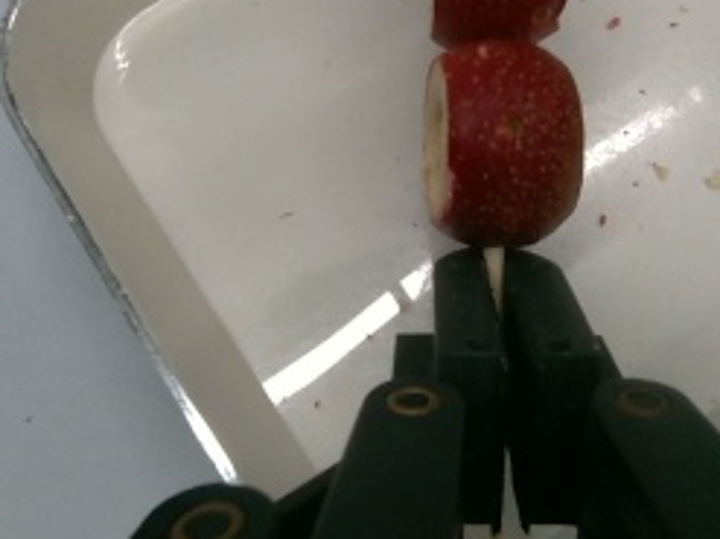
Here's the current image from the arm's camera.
Operator: Work out how far pixel (158, 1) is from the camera's viewpoint. Answer in a sentence.
Robot: I'd estimate 13.7 cm.
Operator: distance camera pixel (120, 68)
Tell me briefly.
Robot: Approximately 13.4 cm.
Operator: From this vantage point, how far off is the skewer seen at (494, 272)? Tell me briefly.
Robot: 9.2 cm or so.
Operator: Estimate, in the real 3D scene, the distance from the white tray seen at (100, 252) to the skewer seen at (494, 272). Tell me briefly.
Robot: About 6.2 cm apart.
Operator: Give the depth of the white tray seen at (100, 252) relative to the camera. Tell me briefly.
Robot: 10.6 cm or so.
Operator: Which one is farther, camera-wise: pixel (135, 196) or pixel (584, 391)? Tell me briefly.
Robot: Pixel (135, 196), by depth.
